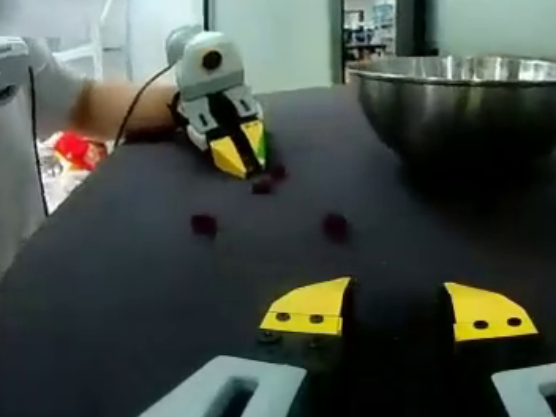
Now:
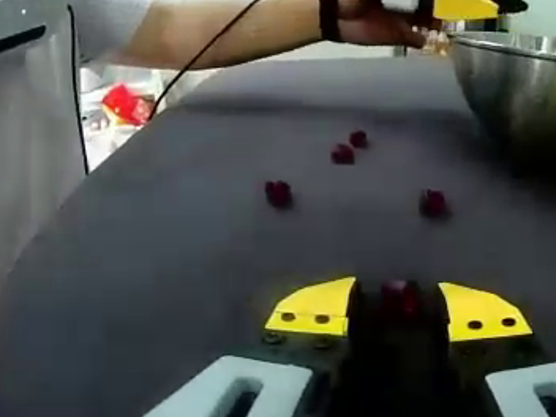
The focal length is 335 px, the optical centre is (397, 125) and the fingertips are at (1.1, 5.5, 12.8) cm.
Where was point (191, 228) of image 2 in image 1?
[133, 260]
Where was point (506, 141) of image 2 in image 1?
[416, 159]
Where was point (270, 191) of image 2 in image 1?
[196, 225]
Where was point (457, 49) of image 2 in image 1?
[356, 81]
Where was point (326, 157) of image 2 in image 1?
[247, 189]
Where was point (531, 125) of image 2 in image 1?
[433, 144]
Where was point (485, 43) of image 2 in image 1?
[379, 74]
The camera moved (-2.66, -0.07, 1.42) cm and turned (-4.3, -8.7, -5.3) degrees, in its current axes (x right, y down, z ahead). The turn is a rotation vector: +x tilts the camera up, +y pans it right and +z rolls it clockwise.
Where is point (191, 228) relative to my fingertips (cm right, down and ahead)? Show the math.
Same point in image 1: (133, 260)
Lens distortion: too large to triangulate
Estimated depth ~ 14.4 cm
Right of the camera ~ -10.7 cm
Down from the camera ~ 5.3 cm
Offset = (right, down, depth) - fingertips = (-10.7, 5.3, 14.4) - (1.1, 5.5, 12.8) = (-11.8, -0.2, 1.6) cm
Between the fingers? no
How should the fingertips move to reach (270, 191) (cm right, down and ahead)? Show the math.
Same point in image 1: (196, 225)
Lens distortion: too large to triangulate
Estimated depth ~ 17.5 cm
Right of the camera ~ -7.1 cm
Down from the camera ~ 3.7 cm
Offset = (right, down, depth) - fingertips = (-7.1, 3.7, 17.5) - (1.1, 5.5, 12.8) = (-8.2, -1.8, 4.7) cm
Between the fingers? no
